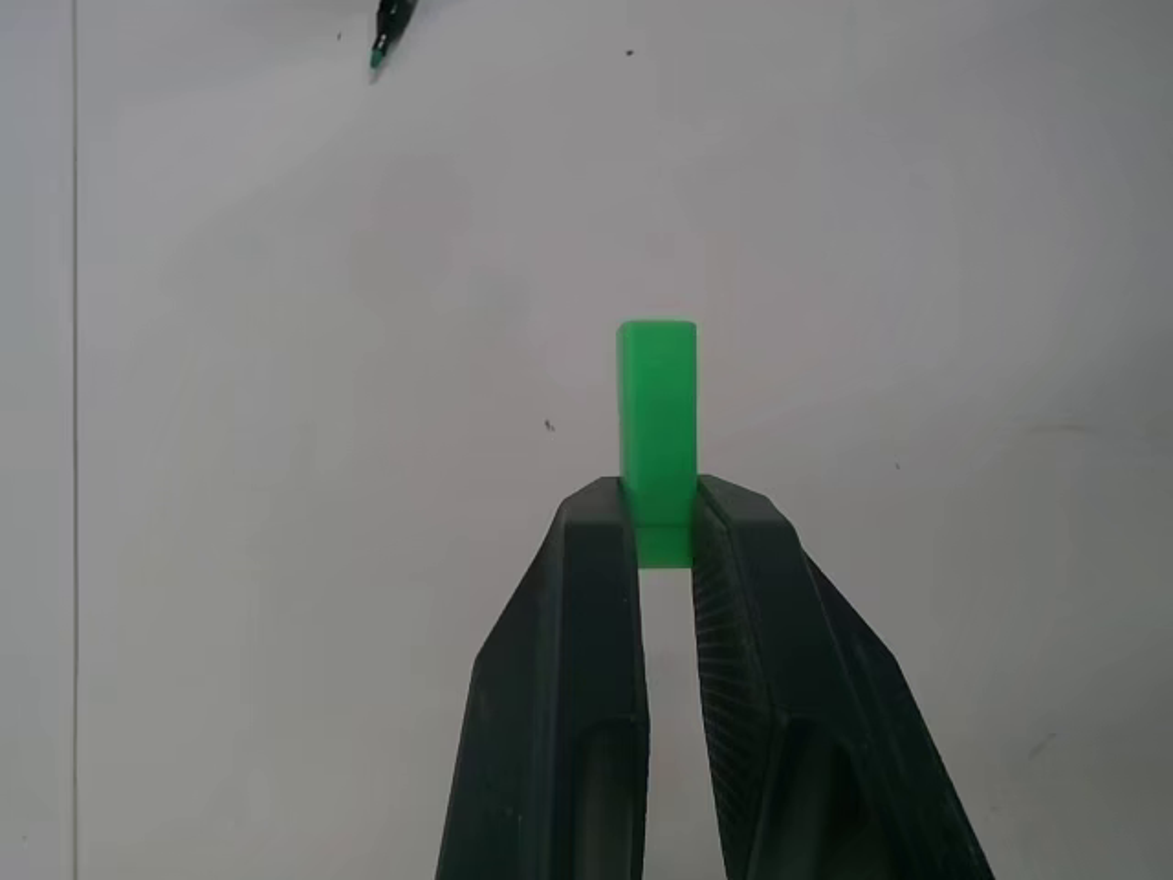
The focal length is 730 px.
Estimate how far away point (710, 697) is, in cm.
8.2
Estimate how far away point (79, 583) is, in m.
0.239
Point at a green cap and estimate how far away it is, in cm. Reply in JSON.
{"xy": [657, 415], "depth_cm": 9.4}
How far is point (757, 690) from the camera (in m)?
0.062
